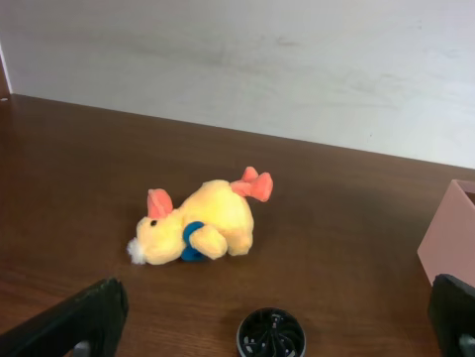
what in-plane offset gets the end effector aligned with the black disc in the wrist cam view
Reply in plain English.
You'd go 6 mm left and 136 mm down.
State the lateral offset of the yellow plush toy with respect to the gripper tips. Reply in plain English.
About 82 mm left, I think.
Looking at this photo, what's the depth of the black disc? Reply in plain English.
Around 236 mm.
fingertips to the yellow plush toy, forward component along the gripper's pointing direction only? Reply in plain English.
177 mm forward.
